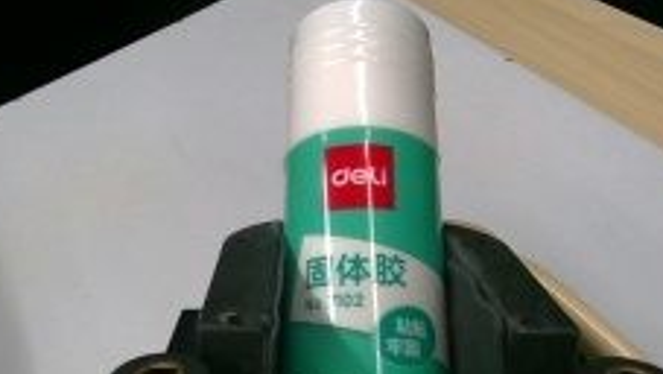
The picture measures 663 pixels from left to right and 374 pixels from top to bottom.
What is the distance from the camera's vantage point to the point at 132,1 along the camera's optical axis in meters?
0.616

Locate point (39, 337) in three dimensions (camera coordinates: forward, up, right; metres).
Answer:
(0.277, -0.068, -0.133)

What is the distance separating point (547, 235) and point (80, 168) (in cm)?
25.5

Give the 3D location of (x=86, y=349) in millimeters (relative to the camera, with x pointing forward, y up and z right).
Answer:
(267, -71, -107)

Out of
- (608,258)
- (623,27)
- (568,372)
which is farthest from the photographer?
(623,27)

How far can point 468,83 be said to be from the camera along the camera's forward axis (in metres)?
0.340

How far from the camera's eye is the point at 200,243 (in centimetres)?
29.7

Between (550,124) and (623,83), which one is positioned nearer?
(550,124)

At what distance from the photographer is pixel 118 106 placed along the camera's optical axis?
0.400m

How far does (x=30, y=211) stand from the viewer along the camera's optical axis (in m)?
0.341

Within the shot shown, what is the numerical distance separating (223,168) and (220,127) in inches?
1.43

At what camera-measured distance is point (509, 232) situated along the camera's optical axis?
0.265 metres

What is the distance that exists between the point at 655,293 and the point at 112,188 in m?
0.262

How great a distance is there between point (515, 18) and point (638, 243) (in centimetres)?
22.0

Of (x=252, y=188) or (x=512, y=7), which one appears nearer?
(x=252, y=188)

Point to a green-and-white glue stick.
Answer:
(357, 317)

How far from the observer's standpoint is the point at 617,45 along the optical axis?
38.4 cm

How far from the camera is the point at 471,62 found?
13.89 inches
